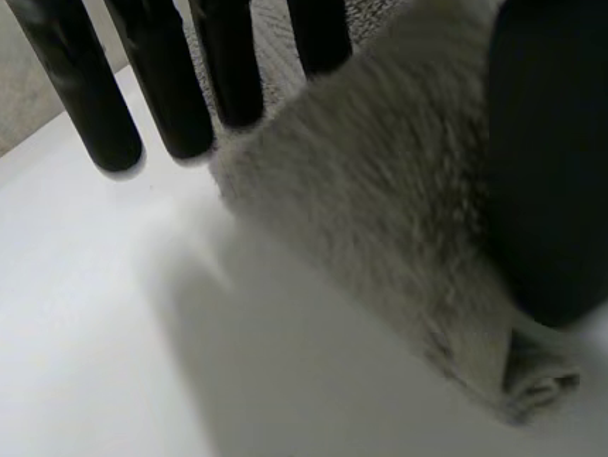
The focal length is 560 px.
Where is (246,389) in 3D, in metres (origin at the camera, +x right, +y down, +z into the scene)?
(-0.014, 0.039, 0.133)

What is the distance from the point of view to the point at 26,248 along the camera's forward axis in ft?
0.97

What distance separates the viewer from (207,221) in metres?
0.21

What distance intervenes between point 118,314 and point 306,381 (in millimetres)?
92

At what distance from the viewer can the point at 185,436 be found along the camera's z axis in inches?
5.19

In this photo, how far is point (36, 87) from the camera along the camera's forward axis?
0.58 meters

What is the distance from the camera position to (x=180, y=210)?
22.9 centimetres

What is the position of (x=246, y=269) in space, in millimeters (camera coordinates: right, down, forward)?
(-18, 13, 172)

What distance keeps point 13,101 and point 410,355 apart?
22.95 inches

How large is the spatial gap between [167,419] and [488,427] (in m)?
0.08

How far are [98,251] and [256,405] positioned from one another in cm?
14.2

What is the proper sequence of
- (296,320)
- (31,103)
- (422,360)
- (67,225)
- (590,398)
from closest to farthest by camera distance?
(590,398), (422,360), (296,320), (67,225), (31,103)

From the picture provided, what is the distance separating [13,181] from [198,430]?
0.38m

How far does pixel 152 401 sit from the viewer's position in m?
0.15

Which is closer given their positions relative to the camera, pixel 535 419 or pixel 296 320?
pixel 535 419

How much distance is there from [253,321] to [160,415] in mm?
33

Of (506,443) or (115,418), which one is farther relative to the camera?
(115,418)

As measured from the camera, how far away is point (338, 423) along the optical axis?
0.370 feet

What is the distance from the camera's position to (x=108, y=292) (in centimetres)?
20.8

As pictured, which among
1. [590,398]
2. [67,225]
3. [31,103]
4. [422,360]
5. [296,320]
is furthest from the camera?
[31,103]

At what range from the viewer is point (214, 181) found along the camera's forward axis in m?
0.23

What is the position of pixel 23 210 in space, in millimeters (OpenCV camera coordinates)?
(-180, -12, 357)
